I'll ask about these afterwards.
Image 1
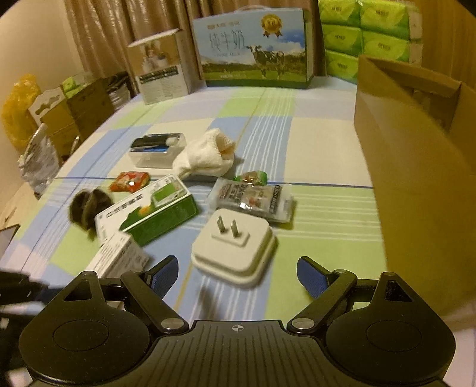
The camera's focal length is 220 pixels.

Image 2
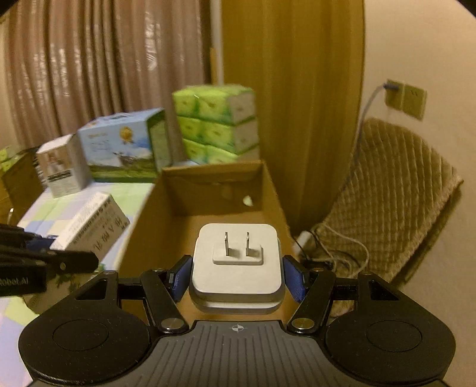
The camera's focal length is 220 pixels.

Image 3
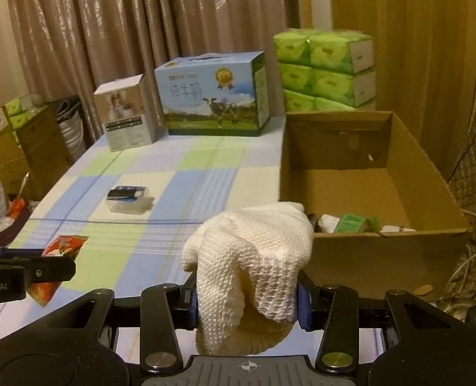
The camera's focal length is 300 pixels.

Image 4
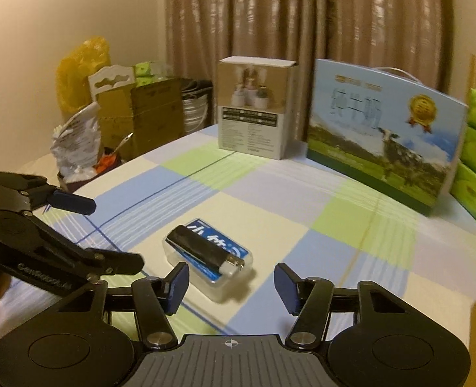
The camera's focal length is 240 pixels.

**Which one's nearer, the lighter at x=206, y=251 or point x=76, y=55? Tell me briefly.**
The lighter at x=206, y=251, by the look of it.

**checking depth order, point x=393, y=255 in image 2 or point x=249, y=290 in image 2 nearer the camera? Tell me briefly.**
Point x=249, y=290 in image 2, by the look of it.

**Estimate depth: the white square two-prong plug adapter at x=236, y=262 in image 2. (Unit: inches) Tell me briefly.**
It's 4.6in away.

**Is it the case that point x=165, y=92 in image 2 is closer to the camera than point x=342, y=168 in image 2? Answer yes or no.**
no

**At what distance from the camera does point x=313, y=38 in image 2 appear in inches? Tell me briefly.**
Around 21.0in.

